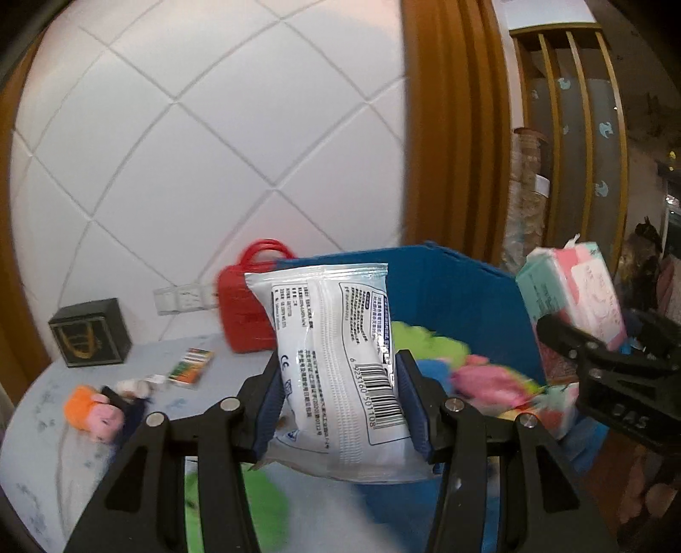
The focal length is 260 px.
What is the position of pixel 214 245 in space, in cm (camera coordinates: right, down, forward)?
(-36.1, -12.1, 68.9)

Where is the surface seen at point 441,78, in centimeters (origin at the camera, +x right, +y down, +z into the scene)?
(34.0, -70.2, 61.6)

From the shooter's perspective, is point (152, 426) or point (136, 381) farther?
point (136, 381)

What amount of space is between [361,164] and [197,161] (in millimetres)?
499

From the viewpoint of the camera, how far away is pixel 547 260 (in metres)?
0.11

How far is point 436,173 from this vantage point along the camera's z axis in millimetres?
754

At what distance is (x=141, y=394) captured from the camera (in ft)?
1.45

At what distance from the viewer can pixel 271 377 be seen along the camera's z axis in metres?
0.09

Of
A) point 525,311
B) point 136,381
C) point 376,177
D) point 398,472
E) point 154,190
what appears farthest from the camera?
point 376,177

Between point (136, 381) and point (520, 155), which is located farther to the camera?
point (520, 155)

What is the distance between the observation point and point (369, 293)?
119mm

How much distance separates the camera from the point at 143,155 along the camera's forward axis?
50.4 centimetres

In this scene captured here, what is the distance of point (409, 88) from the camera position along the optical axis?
0.67 m

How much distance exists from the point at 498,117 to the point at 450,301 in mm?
802

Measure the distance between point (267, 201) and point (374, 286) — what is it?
670 millimetres

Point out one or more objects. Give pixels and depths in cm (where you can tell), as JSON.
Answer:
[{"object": "blue bin", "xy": [460, 294], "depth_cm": 55.6}, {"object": "orange-haired doll", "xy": [102, 411]}, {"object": "pad package", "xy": [575, 294]}, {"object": "black box", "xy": [92, 332]}, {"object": "crayon pack", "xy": [190, 368], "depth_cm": 58.0}, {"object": "red handbag", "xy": [245, 311], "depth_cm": 62.7}]

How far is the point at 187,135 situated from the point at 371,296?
0.74m

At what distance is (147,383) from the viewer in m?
0.49
